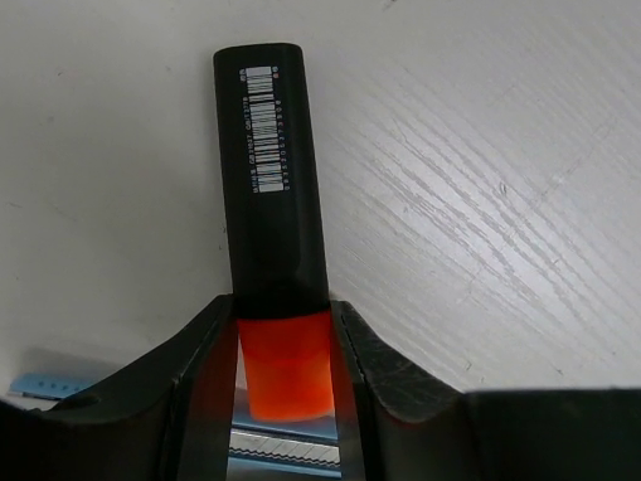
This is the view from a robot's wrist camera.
<question>real length of the orange-and-black marker at (262, 93)?</question>
<answer>4.0 in</answer>
<question>Let's figure out how wide the orange-and-black marker at (262, 93) is.</question>
<answer>1.0 in</answer>
<question>In this picture, how far from the camera is the orange-and-black marker at (262, 93)?</question>
<answer>5.1 in</answer>
